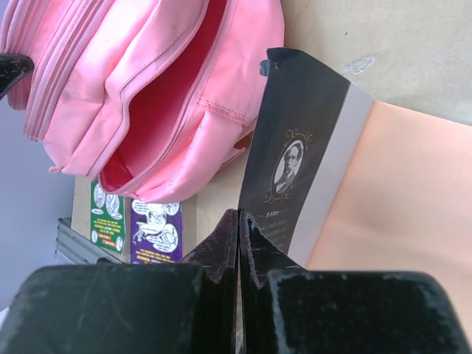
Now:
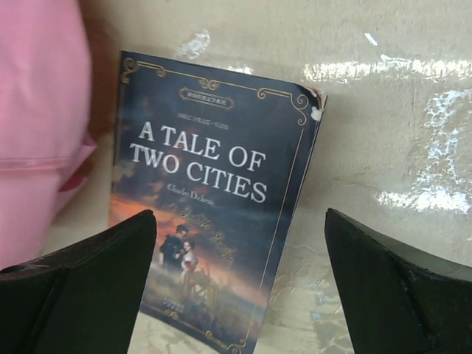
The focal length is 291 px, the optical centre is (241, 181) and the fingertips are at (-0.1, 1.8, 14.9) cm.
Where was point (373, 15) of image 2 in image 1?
out of view
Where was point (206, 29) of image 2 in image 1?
[372, 54]
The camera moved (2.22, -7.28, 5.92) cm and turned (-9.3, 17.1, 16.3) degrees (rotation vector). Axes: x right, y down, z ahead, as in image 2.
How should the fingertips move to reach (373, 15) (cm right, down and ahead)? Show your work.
In image 1: out of view, so can't triangulate
Depth: about 16.9 cm
Right of the camera: about 7.8 cm
Down from the camera: about -9.8 cm
From the fingertips = (right, down, depth) - fingertips = (7.8, -9.8, 16.9) - (-0.1, 1.8, 14.9) = (7.9, -11.6, 2.0) cm
Would closing now pinch that exact spot? no
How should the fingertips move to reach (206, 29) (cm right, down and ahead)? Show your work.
In image 1: (372, 54)
Lens distortion: small
Without the rotation = (372, 54) rotated by (9.3, -17.1, -16.3) degrees = (238, -17)
Shift in y = -17 - 29 = -46 px
Pixels from centre = -17 - 181 = -198 px
Depth = (focal length * move down - pixels from centre * move ahead) / shift = (291 * (-7.28) - (-198) * 5.92) / (-46) = (-2118.48 - (-1172.16)) / (-46) = -946.32 / (-46) = 20.6 cm
Right of the camera: about -2.5 cm
Down from the camera: about -10.9 cm
From the fingertips = (right, down, depth) - fingertips = (-2.5, -10.9, 20.6) - (-0.1, 1.8, 14.9) = (-2.4, -12.7, 5.7) cm
Would closing now pinch that exact spot? no
